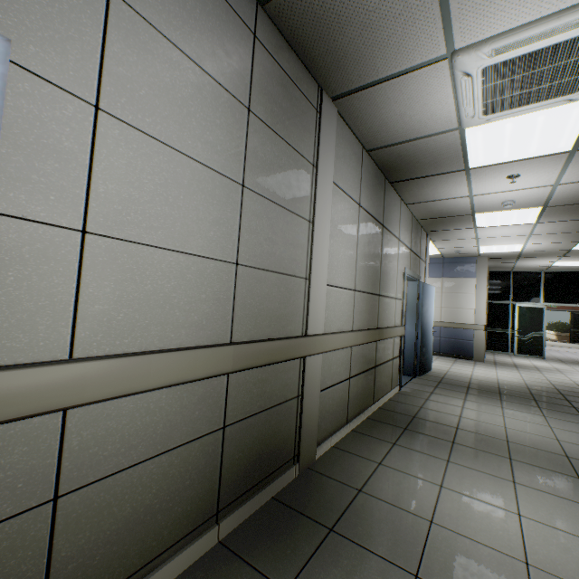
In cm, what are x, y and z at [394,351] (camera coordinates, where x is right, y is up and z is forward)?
(178, -105, 490)

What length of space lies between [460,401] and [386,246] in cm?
283

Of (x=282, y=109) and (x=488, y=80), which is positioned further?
(x=488, y=80)

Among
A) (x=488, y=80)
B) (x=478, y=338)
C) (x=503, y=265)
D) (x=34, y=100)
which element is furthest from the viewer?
(x=503, y=265)

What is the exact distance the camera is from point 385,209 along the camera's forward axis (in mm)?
4250

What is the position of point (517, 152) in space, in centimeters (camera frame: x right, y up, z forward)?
(260, 156, 329)

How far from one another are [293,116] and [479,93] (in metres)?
1.58

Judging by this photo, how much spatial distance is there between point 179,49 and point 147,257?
103 centimetres

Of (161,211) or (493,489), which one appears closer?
(161,211)

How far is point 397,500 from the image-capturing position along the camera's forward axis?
214 cm

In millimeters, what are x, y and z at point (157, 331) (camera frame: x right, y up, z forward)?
(-615, -197, 1354)

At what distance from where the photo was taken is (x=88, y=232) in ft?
3.63

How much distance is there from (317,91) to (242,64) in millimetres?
968

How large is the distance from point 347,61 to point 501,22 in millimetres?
986

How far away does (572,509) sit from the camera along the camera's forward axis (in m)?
2.18

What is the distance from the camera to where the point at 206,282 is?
158 centimetres

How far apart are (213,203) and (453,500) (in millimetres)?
2720

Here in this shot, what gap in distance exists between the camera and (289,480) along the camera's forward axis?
7.46 feet

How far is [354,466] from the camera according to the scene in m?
2.57

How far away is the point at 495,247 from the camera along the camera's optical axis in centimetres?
784

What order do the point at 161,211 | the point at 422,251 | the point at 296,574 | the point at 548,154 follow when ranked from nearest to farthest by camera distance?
the point at 161,211
the point at 296,574
the point at 548,154
the point at 422,251

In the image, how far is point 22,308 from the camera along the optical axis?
0.96 m
